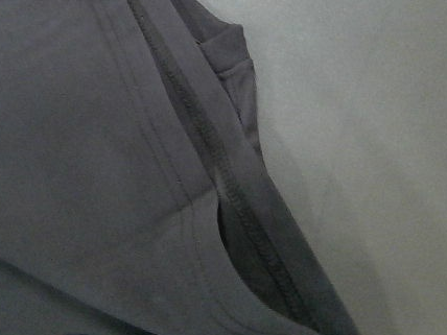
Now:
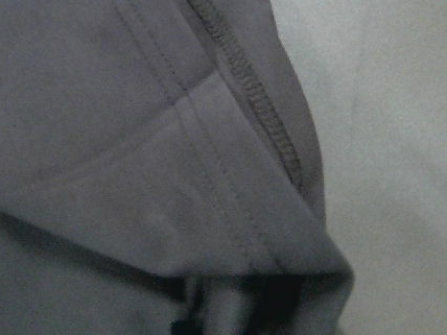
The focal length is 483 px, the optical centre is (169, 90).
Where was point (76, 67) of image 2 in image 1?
[109, 171]
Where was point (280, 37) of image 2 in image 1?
[265, 164]
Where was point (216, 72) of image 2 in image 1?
[213, 189]
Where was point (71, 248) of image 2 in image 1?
[97, 313]
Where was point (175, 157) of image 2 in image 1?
[178, 255]
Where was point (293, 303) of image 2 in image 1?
out of view
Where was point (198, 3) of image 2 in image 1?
[205, 132]
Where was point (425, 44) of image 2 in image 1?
[375, 184]
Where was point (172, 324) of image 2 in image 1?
out of view
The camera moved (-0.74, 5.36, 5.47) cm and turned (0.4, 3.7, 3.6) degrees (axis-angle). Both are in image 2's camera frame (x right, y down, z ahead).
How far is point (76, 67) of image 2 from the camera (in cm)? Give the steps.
In image 1: (109, 171)
Lens distortion: small
Corrected for the turn = (109, 171) rotated by (-0.4, -3.7, -3.6) degrees = (82, 180)
Disparity in y = 180 − 67 = 113 px
Pixels from centre = 180 − 90 = 90 px
Depth = (focal length × move down − pixels from centre × move ahead) ÷ disparity = (483 × 5.36 − 90 × 5.47) ÷ 113 = (2588.88 − 492.3) ÷ 113 = 2096.58 ÷ 113 = 18.6 cm
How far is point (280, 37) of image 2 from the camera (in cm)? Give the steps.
In image 1: (265, 164)
Lens distortion: small
Corrected for the turn = (265, 164) rotated by (-0.4, -3.7, -3.6) degrees = (238, 161)
Disparity in y = 161 − 37 = 124 px
Pixels from centre = 161 − 90 = 71 px
Depth = (focal length × move down − pixels from centre × move ahead) ÷ disparity = (483 × 5.36 − 71 × 5.47) ÷ 124 = (2588.88 − 388.37) ÷ 124 = 2200.51 ÷ 124 = 17.7 cm
